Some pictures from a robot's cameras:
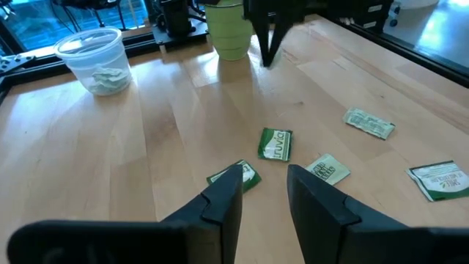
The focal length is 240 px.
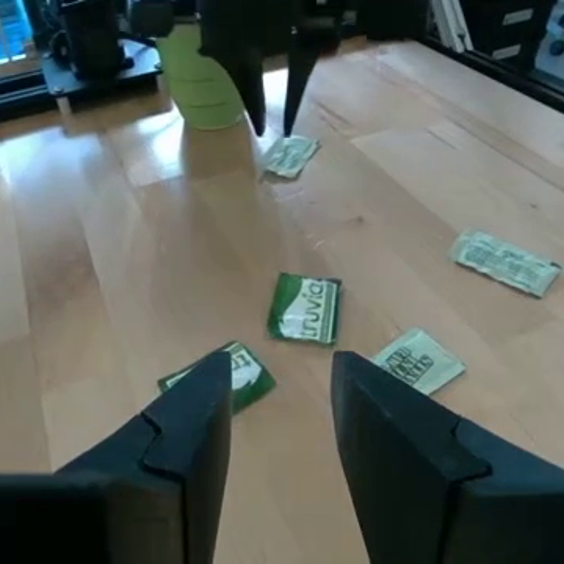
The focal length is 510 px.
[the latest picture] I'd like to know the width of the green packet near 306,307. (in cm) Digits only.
4.0
